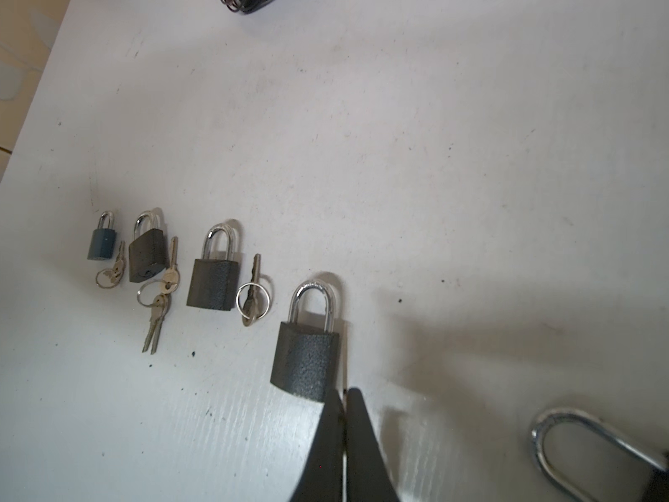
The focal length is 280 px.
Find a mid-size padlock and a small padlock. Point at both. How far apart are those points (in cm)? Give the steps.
Mid-size padlock: pixel (149, 246), depth ≈ 20.8 cm
Small padlock: pixel (102, 243), depth ≈ 24.5 cm
Difference across the image ≈ 6.8 cm
Depth difference = 24.5 - 20.8 = 3.7 cm
Total distance = √(difference across the image² + depth difference²) = √(6.8² + 3.7²) = 7.7 cm
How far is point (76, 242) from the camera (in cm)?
28.6
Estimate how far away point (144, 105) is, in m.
0.283
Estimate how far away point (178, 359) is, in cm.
18.5
